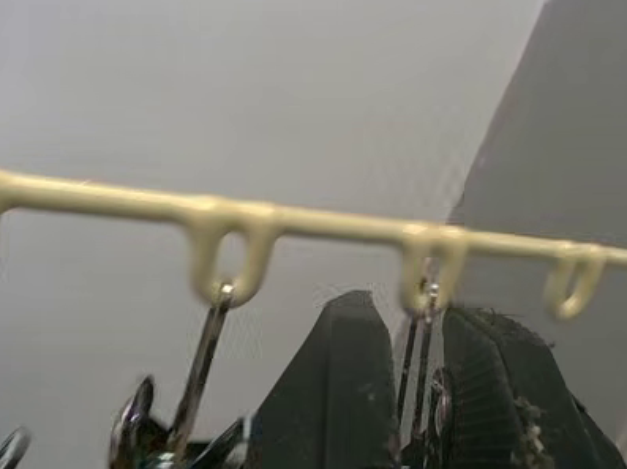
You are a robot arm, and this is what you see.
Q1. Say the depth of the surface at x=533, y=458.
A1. 6.2 cm.

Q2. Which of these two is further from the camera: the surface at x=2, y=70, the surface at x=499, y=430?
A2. Farther: the surface at x=2, y=70

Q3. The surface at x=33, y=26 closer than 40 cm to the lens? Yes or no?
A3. No.

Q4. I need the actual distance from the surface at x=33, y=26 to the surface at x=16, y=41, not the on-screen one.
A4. About 2.0 cm apart.

